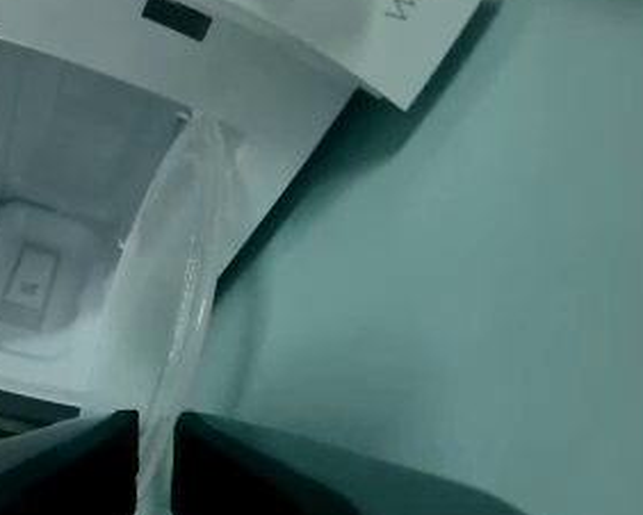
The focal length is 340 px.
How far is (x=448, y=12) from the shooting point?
0.363 ft

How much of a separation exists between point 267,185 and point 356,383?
9.5 centimetres

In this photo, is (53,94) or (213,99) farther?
(53,94)

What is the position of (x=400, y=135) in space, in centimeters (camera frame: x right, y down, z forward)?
(3.4, -4.9, 14.8)

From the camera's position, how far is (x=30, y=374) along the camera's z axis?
8.52 inches

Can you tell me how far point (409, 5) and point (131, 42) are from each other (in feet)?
0.313

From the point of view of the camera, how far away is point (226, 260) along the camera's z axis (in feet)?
0.623

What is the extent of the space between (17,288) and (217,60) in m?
0.343

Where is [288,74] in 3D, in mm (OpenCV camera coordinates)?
(-9, -73, 132)

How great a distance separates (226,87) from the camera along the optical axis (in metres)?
0.125

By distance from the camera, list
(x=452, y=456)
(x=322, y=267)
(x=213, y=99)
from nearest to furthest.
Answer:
1. (x=452, y=456)
2. (x=213, y=99)
3. (x=322, y=267)

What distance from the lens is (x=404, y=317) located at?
0.126m

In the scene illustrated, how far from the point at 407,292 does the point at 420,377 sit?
29 millimetres

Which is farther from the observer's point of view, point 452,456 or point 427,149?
point 427,149

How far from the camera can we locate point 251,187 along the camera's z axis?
0.163m

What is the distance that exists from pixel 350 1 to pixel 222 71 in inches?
2.12

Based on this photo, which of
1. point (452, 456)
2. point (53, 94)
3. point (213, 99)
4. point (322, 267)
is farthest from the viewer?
point (53, 94)

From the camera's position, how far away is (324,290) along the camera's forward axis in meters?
0.159

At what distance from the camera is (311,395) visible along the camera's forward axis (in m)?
0.146

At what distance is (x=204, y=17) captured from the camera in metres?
0.104

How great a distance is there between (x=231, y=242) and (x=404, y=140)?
0.318 feet

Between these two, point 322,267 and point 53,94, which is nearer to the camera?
point 322,267

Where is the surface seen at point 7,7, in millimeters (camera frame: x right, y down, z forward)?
(-97, -91, 68)
